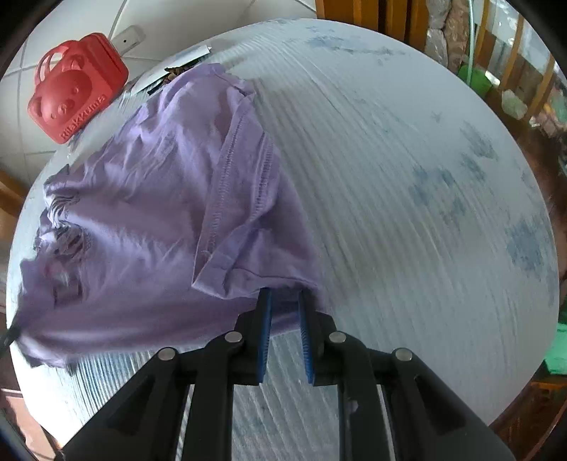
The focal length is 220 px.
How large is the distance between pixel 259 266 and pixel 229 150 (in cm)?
9.2

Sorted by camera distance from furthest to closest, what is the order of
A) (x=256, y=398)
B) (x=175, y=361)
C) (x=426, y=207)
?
1. (x=426, y=207)
2. (x=256, y=398)
3. (x=175, y=361)

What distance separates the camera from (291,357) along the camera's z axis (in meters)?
0.13

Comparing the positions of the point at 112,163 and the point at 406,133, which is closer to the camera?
the point at 406,133

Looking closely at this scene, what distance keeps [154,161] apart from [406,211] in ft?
0.79

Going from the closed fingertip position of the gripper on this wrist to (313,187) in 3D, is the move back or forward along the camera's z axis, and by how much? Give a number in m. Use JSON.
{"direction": "forward", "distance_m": 0.037}

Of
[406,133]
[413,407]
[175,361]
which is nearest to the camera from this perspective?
[413,407]

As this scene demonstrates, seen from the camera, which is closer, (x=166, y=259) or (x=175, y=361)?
(x=175, y=361)

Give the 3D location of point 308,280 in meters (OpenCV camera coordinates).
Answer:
(0.016, 0.024, 0.134)

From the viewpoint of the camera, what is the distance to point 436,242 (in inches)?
5.38

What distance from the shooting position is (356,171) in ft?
0.54

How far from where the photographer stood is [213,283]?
129 millimetres

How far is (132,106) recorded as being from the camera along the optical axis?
0.30 m

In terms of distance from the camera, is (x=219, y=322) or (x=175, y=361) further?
(x=219, y=322)

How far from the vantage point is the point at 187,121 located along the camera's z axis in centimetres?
18.6

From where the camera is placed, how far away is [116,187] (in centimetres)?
19.0

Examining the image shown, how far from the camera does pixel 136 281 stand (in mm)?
150

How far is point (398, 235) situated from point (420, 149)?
0.10 metres

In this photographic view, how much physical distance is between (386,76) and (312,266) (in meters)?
0.28

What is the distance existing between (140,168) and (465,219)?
322 mm

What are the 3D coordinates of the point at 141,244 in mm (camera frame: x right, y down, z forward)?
(-115, 2, 151)

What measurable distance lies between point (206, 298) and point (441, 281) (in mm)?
170

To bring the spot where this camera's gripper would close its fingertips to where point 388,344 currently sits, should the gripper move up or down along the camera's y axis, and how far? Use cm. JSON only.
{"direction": "down", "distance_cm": 3.1}

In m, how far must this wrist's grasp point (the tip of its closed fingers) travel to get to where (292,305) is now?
0.007

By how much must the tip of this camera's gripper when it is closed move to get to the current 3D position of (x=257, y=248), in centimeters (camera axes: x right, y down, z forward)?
(-1.7, -3.3, 1.1)

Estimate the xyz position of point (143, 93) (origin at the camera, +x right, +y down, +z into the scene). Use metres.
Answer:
(-0.294, -0.314, 0.311)

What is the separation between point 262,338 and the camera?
0.08 m
